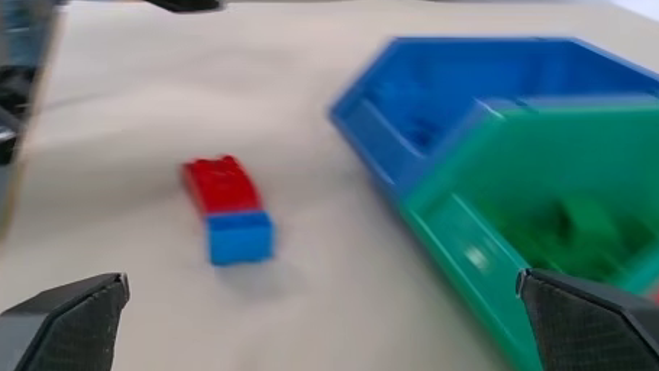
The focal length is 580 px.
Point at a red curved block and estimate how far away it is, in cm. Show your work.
Pixel: (222, 187)
Edges: (189, 191), (252, 182)
Size in pixels = √((252 - 189)² + (191 - 182)²) = 64 px
Real size ≈ 3.6 cm
Distance = focal length × real size / size in pixels = 580 × 3.6 / 64 = 32.6 cm
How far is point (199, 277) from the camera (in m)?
0.278
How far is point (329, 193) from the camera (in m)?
0.346
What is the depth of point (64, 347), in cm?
7.4
